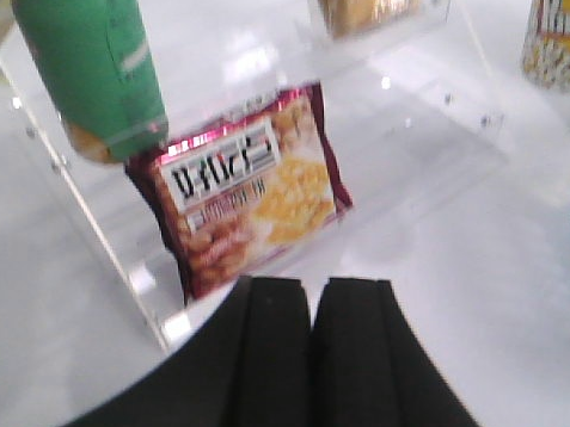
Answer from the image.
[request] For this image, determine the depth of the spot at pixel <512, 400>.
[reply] 37.5 centimetres from the camera.
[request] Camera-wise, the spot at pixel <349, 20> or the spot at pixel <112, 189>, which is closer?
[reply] The spot at pixel <349, 20> sits closer.
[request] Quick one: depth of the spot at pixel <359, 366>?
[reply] 8.7 centimetres, roughly.
